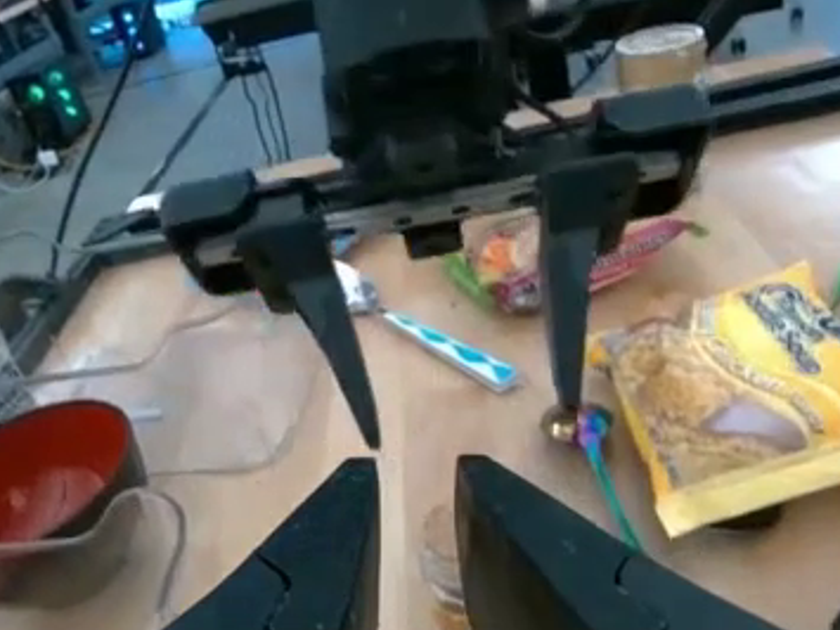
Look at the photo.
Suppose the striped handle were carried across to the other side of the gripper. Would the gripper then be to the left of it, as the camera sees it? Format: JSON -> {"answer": "no"}
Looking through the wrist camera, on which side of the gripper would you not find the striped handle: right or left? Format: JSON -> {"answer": "left"}
